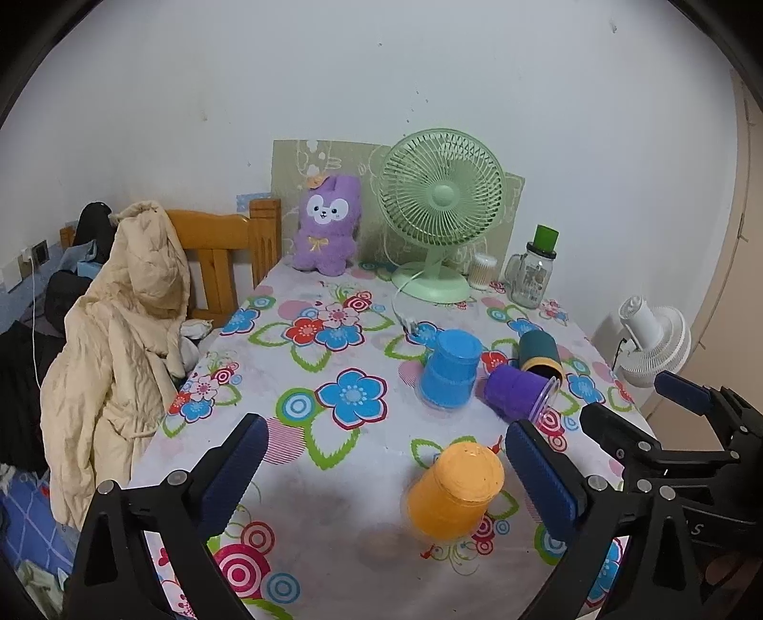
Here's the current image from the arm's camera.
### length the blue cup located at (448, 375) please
Around 92 mm, longest side.

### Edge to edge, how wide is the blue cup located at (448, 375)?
I'd estimate 59 mm.

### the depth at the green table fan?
Approximately 410 mm.

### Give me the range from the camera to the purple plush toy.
Close to 563 mm.

